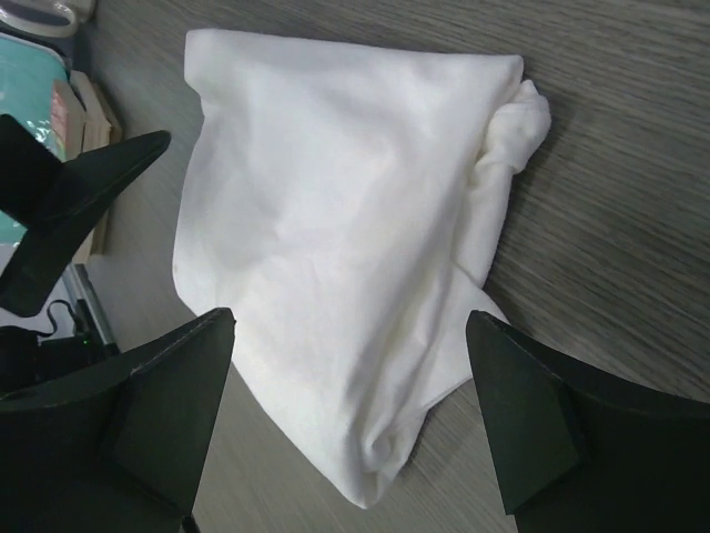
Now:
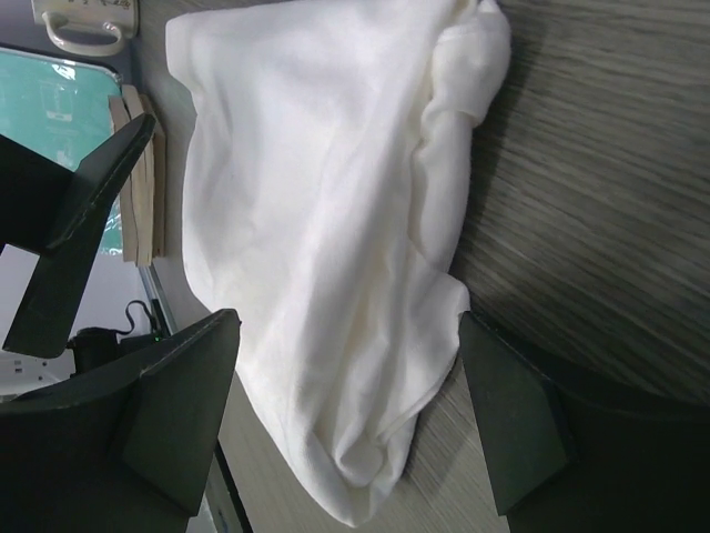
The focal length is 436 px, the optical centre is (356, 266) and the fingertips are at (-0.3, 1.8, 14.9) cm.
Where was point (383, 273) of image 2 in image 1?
[425, 286]
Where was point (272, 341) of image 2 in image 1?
[300, 341]
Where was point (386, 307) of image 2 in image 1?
[428, 314]
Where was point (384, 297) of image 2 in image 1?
[425, 306]
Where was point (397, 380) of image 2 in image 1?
[422, 376]
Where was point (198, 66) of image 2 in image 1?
[225, 81]
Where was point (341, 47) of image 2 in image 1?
[393, 93]
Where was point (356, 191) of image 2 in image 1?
[413, 218]
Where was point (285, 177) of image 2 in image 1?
[322, 195]
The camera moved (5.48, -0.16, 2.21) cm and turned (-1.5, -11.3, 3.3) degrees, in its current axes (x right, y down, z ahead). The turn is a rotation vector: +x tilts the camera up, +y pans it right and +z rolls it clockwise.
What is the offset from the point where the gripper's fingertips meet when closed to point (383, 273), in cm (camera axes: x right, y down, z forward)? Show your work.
In image 1: (425, 286)
Lens distortion: small
Corrected for the turn = (425, 286) rotated by (1.5, 11.3, -3.3) degrees = (518, 269)
Shift in x = 518 - 383 = 135 px
Pixels from centre = 518 - 356 = 162 px
Depth = (focal length * move right - pixels from centre * move ahead) / shift = (436 * 5.48 - 162 * 2.21) / 135 = (2389.28 - 358.02) / 135 = 2031.26 / 135 = 15.0 cm
Right of the camera = (x - centre x) * depth / focal length = (383 - 356) * 15.0 / 436 = 0.9 cm
Down from the camera = (y - centre y) * depth / focal length = (273 - 266) * 15.0 / 436 = 0.2 cm
Offset = (right, down, depth) - fingertips = (0.9, 0.2, 15.0) - (-0.3, 1.8, 14.9) = (1.2, -1.6, 0.1) cm
Would closing now pinch that exact spot? maybe
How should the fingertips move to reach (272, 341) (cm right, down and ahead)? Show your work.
In image 1: (300, 341)
Lens distortion: small
Corrected for the turn = (300, 341) rotated by (1.5, 11.3, -3.3) degrees = (390, 330)
Shift in x = 390 - 272 = 118 px
Pixels from centre = 390 - 356 = 34 px
Depth = (focal length * move right - pixels from centre * move ahead) / shift = (436 * 5.48 - 34 * 2.21) / 118 = (2389.28 - 75.14) / 118 = 2314.14 / 118 = 19.6 cm
Right of the camera = (x - centre x) * depth / focal length = (272 - 356) * 19.6 / 436 = -3.8 cm
Down from the camera = (y - centre y) * depth / focal length = (341 - 266) * 19.6 / 436 = 3.4 cm
Offset = (right, down, depth) - fingertips = (-3.8, 3.4, 19.6) - (-0.3, 1.8, 14.9) = (-3.5, 1.6, 4.7) cm
Would closing now pinch that exact spot? no
